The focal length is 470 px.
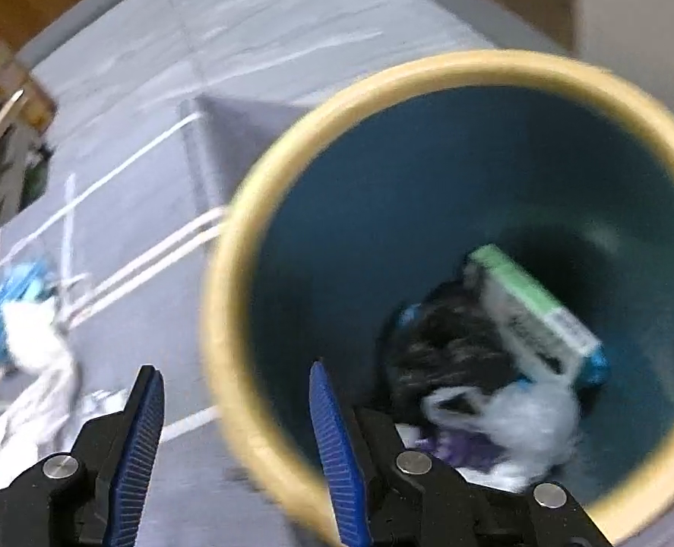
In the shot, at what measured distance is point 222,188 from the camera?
0.310 m

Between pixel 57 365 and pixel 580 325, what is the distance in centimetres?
36.4

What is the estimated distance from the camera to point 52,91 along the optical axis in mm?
1140

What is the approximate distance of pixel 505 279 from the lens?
35.0 centimetres

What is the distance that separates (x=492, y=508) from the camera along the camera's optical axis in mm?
74

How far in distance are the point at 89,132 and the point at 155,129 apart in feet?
2.225

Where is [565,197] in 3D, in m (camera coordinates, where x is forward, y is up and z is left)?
(0.286, 0.048, -0.156)

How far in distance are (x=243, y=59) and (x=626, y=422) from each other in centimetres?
83.5

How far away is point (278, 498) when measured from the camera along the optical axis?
0.165 meters

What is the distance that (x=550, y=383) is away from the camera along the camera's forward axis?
339 millimetres

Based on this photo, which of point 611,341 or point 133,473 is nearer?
point 133,473

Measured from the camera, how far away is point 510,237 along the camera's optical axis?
356 mm

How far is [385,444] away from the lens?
0.294 ft

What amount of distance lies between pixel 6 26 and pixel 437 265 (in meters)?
1.708

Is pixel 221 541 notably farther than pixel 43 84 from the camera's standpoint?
No

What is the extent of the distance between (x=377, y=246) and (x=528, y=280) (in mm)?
125

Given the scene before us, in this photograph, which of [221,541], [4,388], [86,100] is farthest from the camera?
[86,100]

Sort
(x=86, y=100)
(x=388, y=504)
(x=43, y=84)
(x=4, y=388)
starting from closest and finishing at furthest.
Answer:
(x=388, y=504)
(x=4, y=388)
(x=86, y=100)
(x=43, y=84)

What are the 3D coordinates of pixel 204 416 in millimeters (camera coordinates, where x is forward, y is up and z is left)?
(227, -75, 67)

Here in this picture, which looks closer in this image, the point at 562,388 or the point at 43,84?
the point at 562,388

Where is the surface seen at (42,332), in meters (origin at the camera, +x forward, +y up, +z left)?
(0.272, -0.042, 0.199)

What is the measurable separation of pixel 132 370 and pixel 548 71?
29.6cm

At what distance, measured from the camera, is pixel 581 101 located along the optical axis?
8.55 inches
